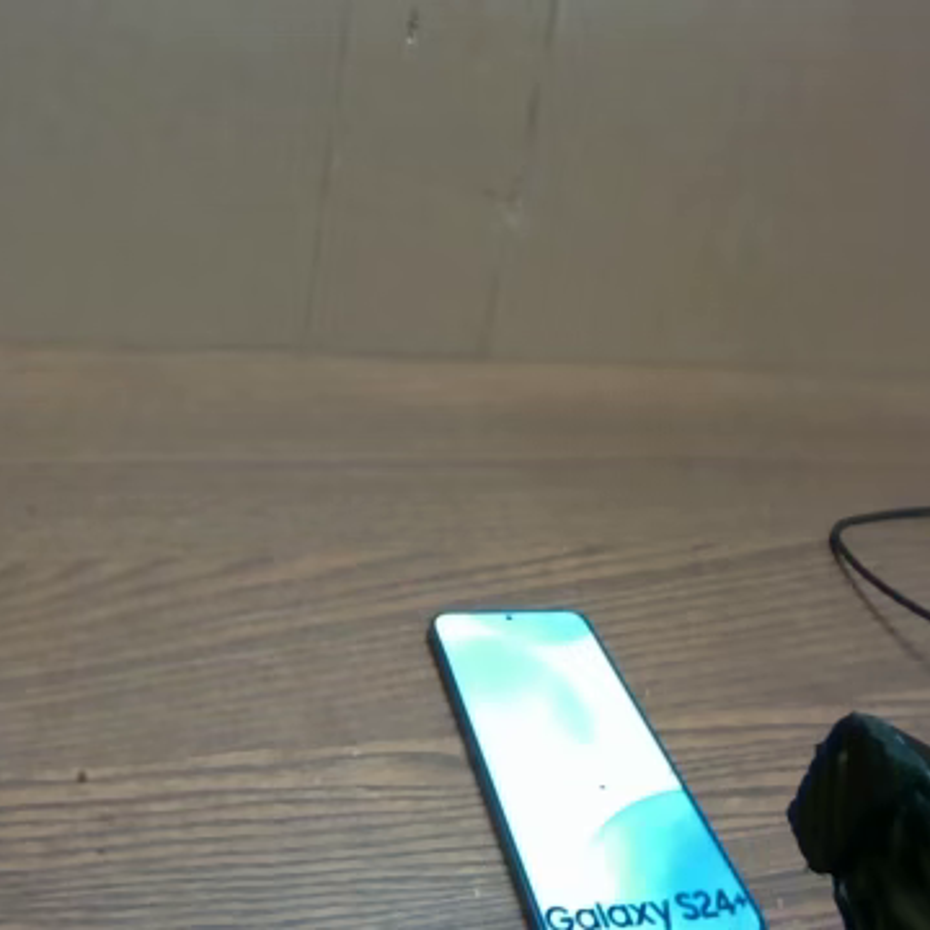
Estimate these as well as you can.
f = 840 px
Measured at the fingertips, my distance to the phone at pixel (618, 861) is 0.223 m.
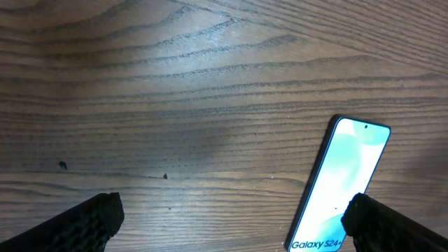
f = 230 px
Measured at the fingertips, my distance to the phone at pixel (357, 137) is 0.180 m.
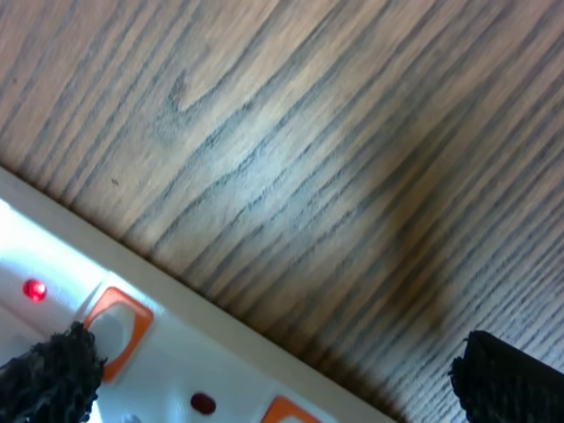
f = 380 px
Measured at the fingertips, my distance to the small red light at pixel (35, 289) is 0.068 m.
